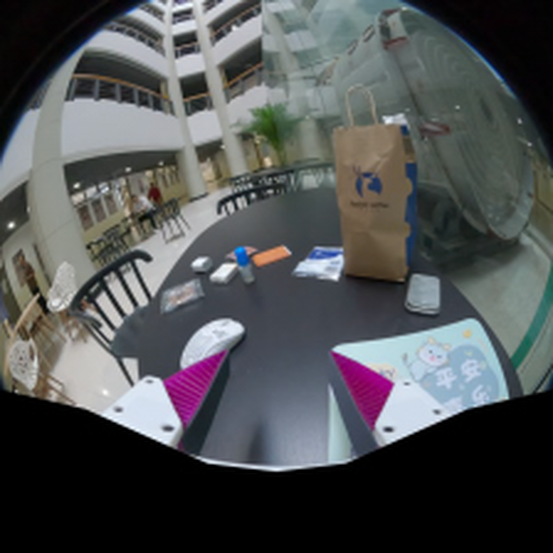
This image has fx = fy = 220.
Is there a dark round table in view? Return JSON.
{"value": true}
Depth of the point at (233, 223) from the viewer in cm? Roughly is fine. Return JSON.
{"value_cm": 98}
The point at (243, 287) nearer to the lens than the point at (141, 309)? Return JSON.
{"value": true}
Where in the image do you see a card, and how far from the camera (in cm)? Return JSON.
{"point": [183, 295], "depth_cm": 48}
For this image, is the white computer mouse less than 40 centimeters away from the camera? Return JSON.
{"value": true}
